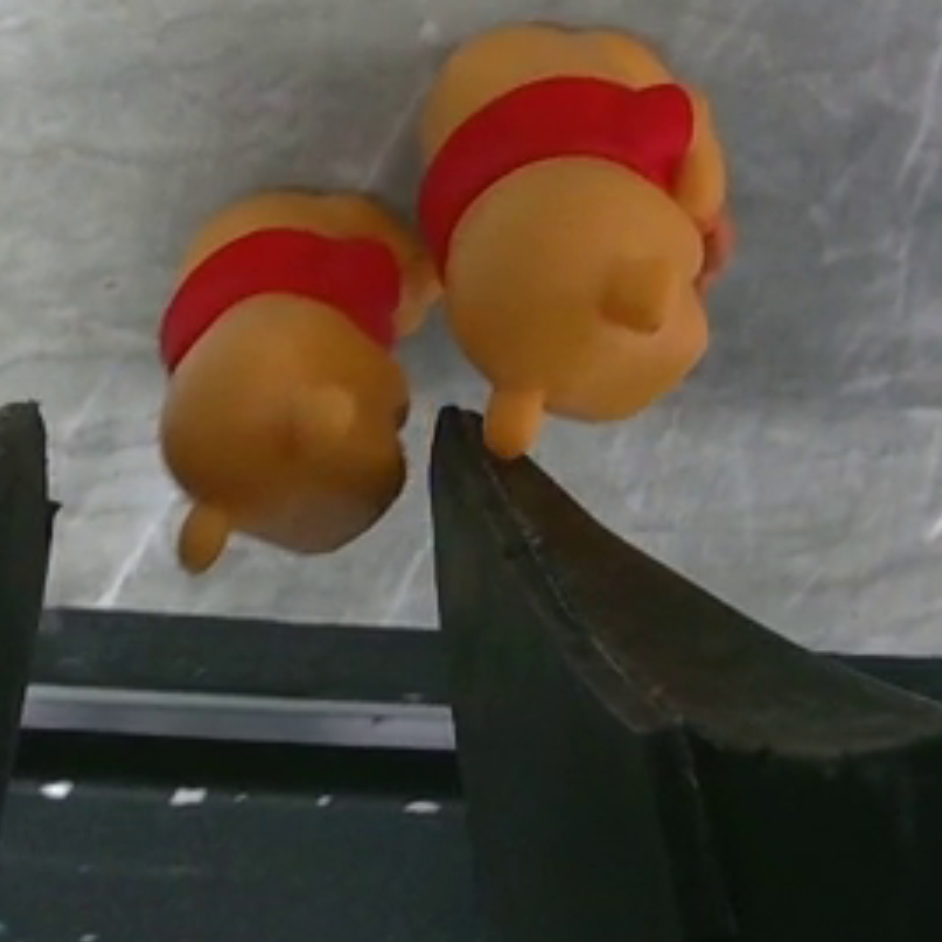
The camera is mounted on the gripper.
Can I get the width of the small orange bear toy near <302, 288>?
approx. 2.4cm

